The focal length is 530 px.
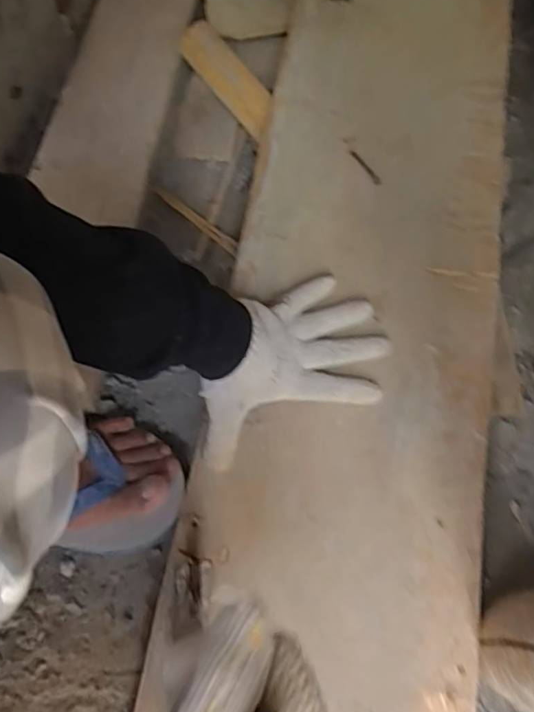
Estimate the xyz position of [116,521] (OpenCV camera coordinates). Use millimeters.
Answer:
(-120, 130, 462)

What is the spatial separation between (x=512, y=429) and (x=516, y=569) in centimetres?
11.9

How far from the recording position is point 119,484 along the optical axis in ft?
1.548

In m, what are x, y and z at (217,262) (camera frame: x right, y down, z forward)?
(-0.052, -0.103, 0.571)

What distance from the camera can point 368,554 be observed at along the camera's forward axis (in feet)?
1.481

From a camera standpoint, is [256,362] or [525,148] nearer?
[256,362]

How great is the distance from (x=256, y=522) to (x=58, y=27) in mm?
625

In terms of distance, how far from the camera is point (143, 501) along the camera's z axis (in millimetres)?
456

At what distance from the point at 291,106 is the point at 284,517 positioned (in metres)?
0.402

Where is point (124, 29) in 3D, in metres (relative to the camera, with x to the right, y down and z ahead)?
(-0.166, -0.381, 0.586)

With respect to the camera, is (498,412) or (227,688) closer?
(227,688)

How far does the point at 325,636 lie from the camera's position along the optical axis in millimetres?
445

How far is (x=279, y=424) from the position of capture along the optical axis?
47.8 cm

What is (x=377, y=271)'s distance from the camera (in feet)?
1.605

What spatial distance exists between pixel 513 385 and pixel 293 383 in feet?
0.723

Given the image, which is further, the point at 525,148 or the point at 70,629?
the point at 525,148

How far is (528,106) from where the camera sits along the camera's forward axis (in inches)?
25.21

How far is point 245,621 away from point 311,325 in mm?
298

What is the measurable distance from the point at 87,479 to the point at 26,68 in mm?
443

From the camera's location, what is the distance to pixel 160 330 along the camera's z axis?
34.0 centimetres

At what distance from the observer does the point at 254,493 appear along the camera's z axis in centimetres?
47.2

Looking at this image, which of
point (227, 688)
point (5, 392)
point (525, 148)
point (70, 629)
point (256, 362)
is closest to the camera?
point (5, 392)

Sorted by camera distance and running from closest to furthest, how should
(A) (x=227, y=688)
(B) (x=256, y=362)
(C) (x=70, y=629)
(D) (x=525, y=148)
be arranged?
(A) (x=227, y=688)
(B) (x=256, y=362)
(C) (x=70, y=629)
(D) (x=525, y=148)
